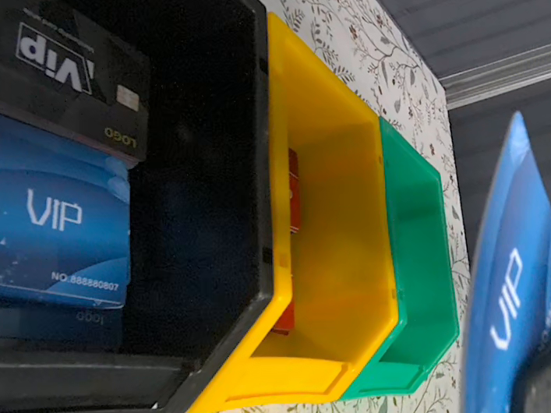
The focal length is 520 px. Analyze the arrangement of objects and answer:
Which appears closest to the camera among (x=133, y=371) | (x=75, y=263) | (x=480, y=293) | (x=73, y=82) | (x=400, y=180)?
(x=480, y=293)

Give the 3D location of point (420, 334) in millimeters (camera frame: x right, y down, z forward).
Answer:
(120, 102, 430)

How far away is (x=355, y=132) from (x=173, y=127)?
12.9cm

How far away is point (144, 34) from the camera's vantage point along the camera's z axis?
0.963ft

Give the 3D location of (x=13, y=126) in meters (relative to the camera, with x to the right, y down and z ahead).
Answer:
(-0.090, -0.027, 0.244)

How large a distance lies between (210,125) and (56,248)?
0.260 ft

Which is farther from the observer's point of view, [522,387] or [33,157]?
[33,157]

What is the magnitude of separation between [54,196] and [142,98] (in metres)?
0.068

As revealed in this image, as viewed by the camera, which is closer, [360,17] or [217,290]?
[217,290]

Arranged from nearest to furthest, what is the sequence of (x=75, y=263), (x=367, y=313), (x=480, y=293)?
(x=480, y=293), (x=75, y=263), (x=367, y=313)

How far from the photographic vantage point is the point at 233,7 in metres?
0.275

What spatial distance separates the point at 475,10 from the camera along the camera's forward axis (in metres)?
0.712

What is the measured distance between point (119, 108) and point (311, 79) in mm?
101

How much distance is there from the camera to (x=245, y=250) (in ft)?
0.793

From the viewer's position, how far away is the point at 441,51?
0.804 meters

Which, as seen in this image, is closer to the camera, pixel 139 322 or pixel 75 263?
pixel 75 263

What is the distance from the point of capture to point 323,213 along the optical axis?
14.59 inches

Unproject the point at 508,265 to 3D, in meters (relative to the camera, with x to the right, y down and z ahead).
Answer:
(0.047, 0.011, 0.101)

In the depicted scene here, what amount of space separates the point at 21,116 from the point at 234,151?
0.248 feet

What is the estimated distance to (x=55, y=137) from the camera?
0.256m

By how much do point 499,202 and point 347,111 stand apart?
26.1cm

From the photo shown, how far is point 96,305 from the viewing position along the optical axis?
0.836ft

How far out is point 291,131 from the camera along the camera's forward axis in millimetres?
376
